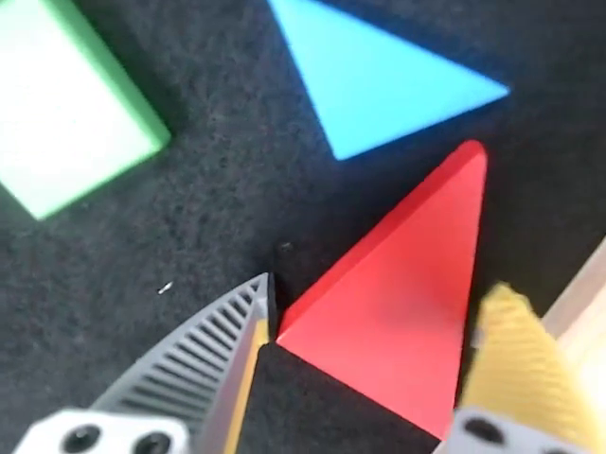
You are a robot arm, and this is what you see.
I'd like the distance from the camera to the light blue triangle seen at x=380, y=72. 3.0 inches
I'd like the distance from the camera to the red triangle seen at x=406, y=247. 3.7 inches
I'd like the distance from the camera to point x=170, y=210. 4.1 inches
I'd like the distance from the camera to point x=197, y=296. 4.6 inches
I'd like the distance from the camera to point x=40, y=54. 3.0 inches
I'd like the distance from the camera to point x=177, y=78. 3.4 inches
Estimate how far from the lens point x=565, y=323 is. 4.3 inches
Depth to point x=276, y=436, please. 5.8 inches
